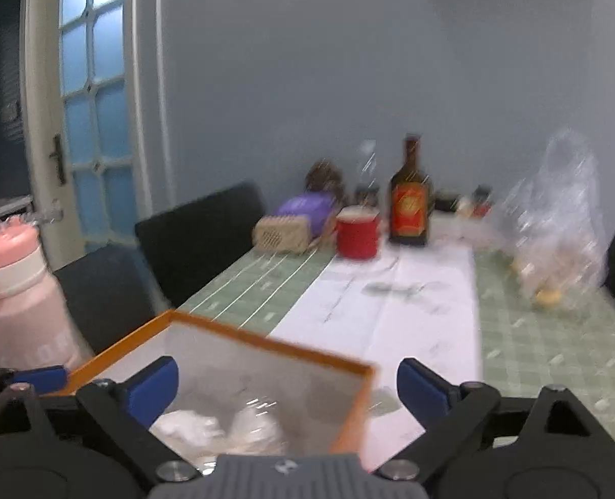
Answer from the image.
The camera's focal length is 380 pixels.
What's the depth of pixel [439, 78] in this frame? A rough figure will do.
Estimated at 33 inches.

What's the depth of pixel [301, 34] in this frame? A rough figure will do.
Estimated at 36 inches.

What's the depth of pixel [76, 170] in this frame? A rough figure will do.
Estimated at 59 inches.

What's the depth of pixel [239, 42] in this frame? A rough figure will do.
Estimated at 38 inches.

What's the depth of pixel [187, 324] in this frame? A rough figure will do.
Estimated at 14 inches.

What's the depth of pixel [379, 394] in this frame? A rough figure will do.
Estimated at 16 inches.

